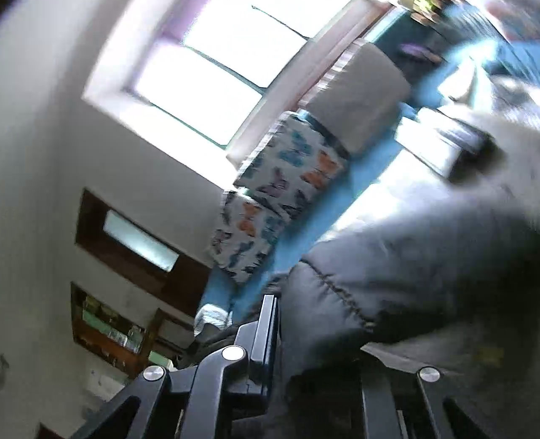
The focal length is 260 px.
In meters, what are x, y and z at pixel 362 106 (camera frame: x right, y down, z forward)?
(0.485, -0.618, 1.253)

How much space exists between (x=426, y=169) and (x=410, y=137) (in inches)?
3.46

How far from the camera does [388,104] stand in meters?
1.206

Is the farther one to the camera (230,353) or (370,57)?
(370,57)

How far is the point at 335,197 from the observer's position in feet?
4.162

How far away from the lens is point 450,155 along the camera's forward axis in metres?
0.258

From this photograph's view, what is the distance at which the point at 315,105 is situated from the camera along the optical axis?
133.5 centimetres

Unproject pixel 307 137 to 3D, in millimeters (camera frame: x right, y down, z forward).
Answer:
(200, -457, 1382)

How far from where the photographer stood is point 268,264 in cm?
154.0

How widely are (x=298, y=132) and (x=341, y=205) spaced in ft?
1.665

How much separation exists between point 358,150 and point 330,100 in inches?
12.57

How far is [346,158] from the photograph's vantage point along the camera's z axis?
1401mm

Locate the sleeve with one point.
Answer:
(406, 277)

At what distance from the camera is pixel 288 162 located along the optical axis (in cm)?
145.9

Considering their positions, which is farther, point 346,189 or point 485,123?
point 346,189

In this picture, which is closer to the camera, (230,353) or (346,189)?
(230,353)

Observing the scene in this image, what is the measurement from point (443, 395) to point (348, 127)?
1436mm

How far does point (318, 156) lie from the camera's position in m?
1.407
